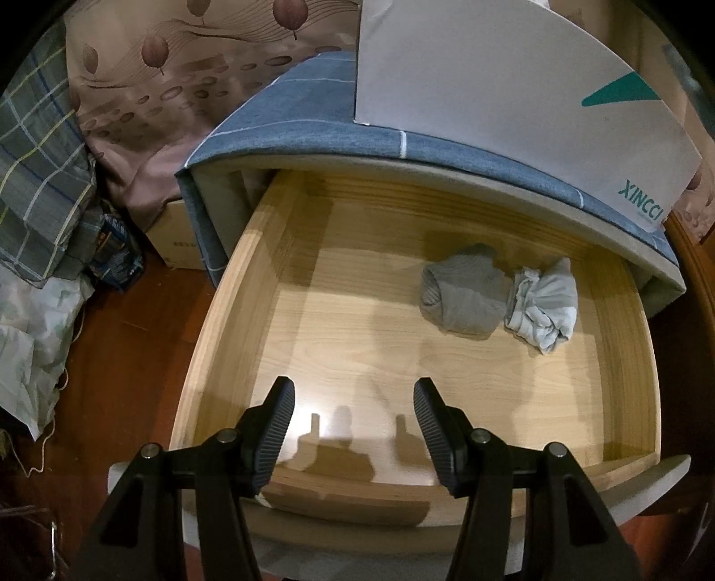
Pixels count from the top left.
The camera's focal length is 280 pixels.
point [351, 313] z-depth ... 23.4 cm
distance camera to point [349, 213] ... 28.8 cm
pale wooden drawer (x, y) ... [286, 250]
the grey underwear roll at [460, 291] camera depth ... 20.7 cm
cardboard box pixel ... [174, 237]
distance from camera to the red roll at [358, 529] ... not found
